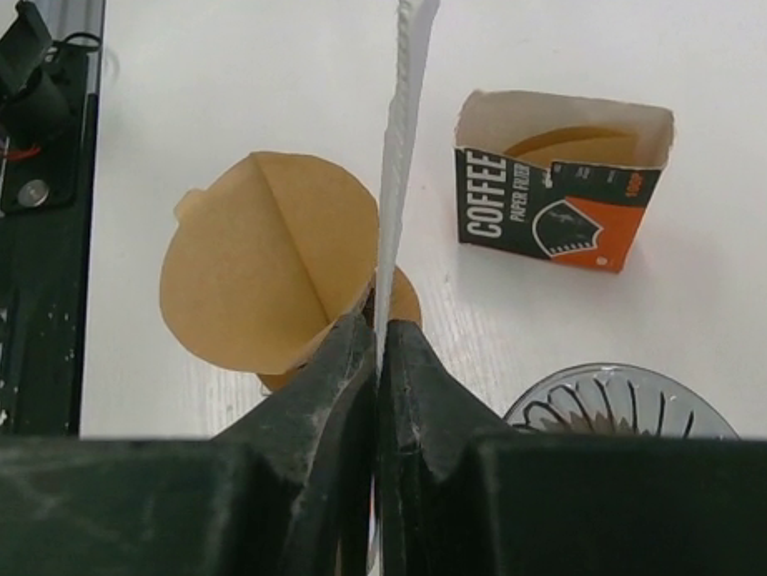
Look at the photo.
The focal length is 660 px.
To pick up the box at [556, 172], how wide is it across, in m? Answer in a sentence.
From the image, the width of the box at [556, 172] is estimated at 0.129 m.
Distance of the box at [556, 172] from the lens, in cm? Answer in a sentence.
The distance between the lens and the box at [556, 172] is 42.9 cm.
